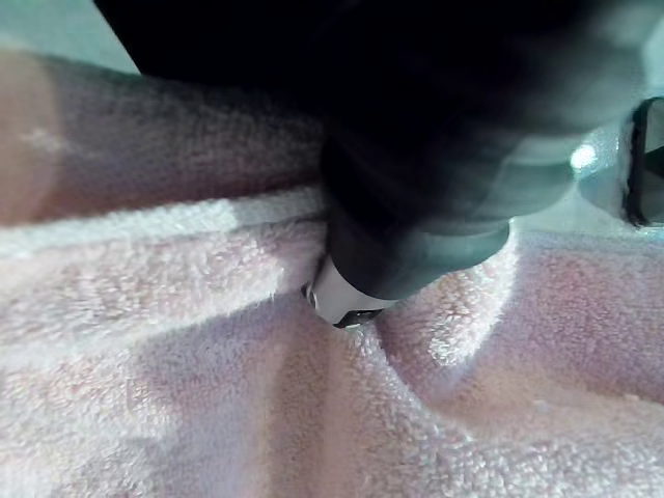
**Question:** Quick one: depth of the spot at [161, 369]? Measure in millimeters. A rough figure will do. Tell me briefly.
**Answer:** Depth: 103 mm.

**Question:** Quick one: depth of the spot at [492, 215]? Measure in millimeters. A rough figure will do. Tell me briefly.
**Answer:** Depth: 63 mm.

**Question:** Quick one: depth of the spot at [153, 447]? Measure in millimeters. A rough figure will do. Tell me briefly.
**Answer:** Depth: 103 mm.

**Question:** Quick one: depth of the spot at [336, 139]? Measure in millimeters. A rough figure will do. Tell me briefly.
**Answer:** Depth: 71 mm.

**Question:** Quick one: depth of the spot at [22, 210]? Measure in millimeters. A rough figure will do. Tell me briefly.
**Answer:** Depth: 107 mm.

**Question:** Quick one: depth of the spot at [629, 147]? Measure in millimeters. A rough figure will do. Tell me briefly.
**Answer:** Depth: 144 mm.

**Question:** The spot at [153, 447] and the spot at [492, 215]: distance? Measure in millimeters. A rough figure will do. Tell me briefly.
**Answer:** Just about 123 mm.

